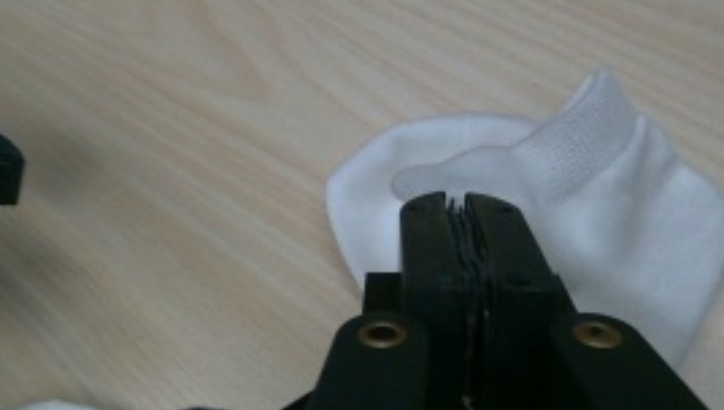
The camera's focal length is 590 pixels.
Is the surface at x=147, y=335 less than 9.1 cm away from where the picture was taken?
No.
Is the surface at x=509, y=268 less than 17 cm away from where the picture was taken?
Yes.
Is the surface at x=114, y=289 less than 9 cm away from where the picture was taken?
No.
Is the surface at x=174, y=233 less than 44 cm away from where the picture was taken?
Yes.
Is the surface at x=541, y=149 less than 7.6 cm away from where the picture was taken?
No.
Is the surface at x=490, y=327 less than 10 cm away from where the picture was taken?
Yes.
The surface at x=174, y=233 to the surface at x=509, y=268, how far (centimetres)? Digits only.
13.6
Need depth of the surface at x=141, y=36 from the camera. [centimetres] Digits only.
22.4
